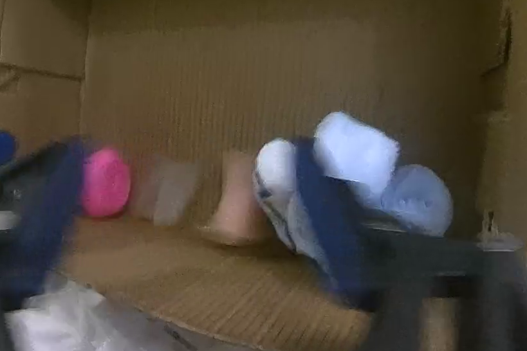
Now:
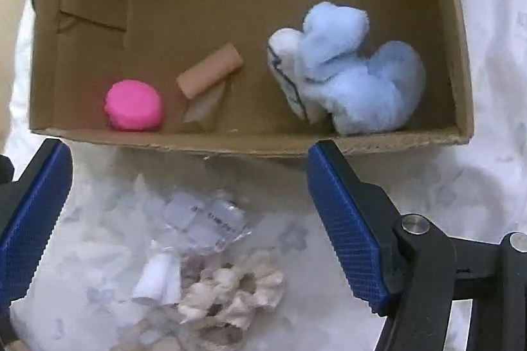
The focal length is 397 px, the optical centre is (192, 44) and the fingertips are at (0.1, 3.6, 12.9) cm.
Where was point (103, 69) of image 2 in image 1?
[54, 129]
